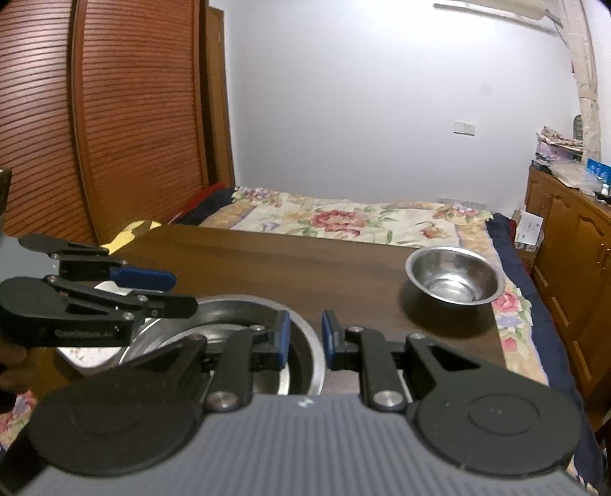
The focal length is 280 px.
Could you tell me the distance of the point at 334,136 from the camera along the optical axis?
211.6 cm

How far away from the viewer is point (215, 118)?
7.034ft

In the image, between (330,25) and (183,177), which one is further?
(330,25)

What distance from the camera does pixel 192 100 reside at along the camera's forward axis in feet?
3.99

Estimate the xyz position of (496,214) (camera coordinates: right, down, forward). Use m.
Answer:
(0.970, -0.192, 1.205)

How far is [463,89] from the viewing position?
159.4cm

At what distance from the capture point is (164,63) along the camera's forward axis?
963 mm

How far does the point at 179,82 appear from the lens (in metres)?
1.10

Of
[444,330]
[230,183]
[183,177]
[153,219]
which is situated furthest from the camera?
[230,183]

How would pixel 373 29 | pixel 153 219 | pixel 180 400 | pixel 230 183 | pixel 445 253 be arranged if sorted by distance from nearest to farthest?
pixel 180 400 → pixel 445 253 → pixel 153 219 → pixel 373 29 → pixel 230 183

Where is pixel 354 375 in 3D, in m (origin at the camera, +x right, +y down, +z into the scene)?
(0.044, 0.116, 0.244)

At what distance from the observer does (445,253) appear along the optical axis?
0.36 m

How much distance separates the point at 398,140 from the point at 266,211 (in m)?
1.25

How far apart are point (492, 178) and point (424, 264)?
2.04 meters

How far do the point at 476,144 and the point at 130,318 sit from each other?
2.30 metres

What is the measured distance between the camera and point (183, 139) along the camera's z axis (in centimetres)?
123.2

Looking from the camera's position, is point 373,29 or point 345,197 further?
point 345,197

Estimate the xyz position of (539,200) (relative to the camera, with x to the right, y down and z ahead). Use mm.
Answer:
(1662, -376, 1488)

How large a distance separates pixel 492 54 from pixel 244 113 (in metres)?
2.16

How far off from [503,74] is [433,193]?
3.902 feet

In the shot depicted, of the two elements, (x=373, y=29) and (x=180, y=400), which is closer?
(x=180, y=400)

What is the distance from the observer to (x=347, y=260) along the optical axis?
0.43 m

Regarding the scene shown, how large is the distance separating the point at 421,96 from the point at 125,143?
193.4 centimetres
